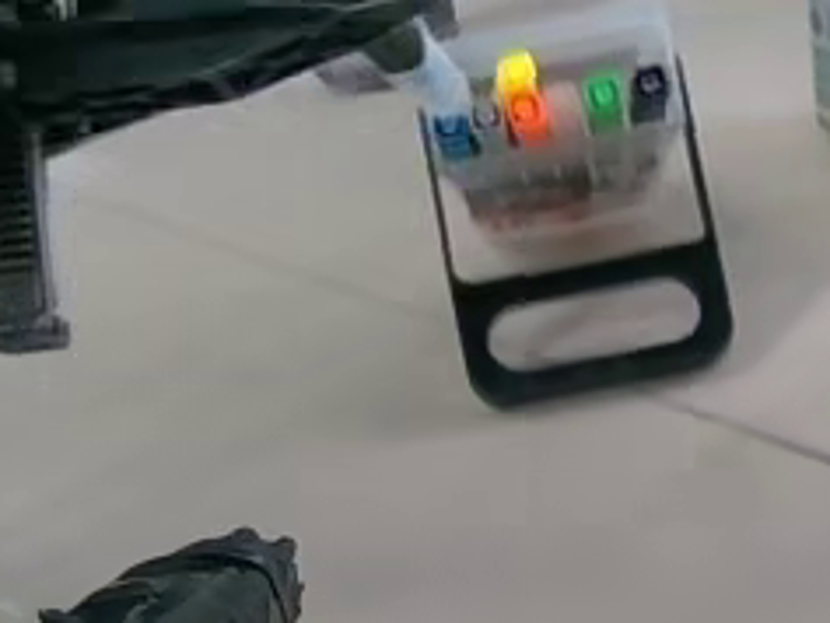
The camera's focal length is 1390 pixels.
I'd like to know the width of the pen holder at (569, 180). Report lengths in cm.
about 7.9cm
